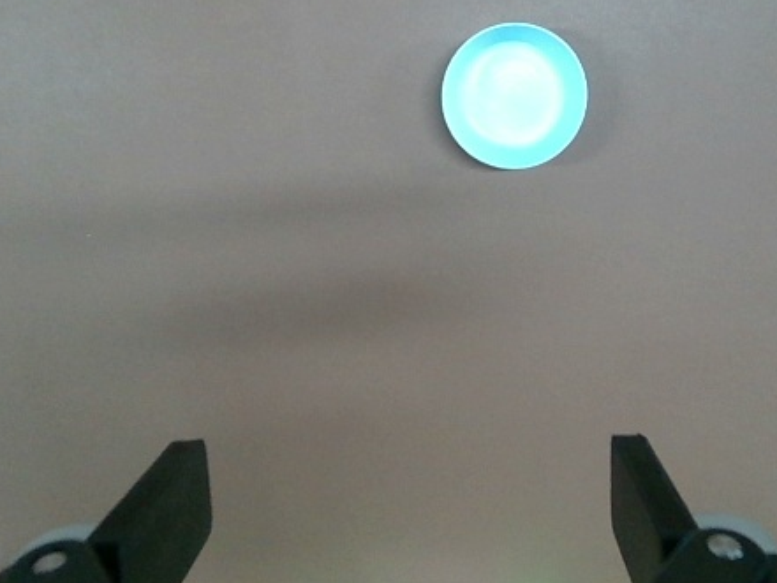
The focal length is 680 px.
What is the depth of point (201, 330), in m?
0.648
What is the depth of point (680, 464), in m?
0.658
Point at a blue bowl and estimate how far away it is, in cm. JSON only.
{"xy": [515, 87], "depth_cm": 58.9}
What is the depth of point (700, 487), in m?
0.662
